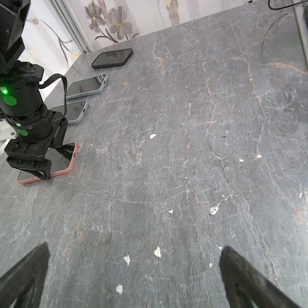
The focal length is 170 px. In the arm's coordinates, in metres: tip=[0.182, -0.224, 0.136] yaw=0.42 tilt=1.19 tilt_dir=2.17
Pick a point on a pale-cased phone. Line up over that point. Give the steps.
Pale-cased phone: at (71, 111)
Going straight down, the gripper lands at: (180, 277)
Gap right in the image: about -0.228 m
Gap up in the image: about 0.365 m
Image right, in the arm's axes = (cos(yaw), sin(yaw)) = (cos(0.42), sin(0.42)) = (0.913, 0.408)
Image up, in the arm's axes = (-sin(yaw), cos(yaw)) = (-0.408, 0.913)
Move = gap right * image right + gap up * image up = -0.228 * (0.913, 0.408) + 0.365 * (-0.408, 0.913) = (-0.357, 0.240) m
Target = tip + move = (0.182, -0.224) + (-0.357, 0.240) = (-0.175, 0.016) m
Length of the move = sqrt((-0.357)^2 + 0.240^2) = 0.430 m
Lined up before the move (within 0.02 m)? 0.430 >= 0.02, so no
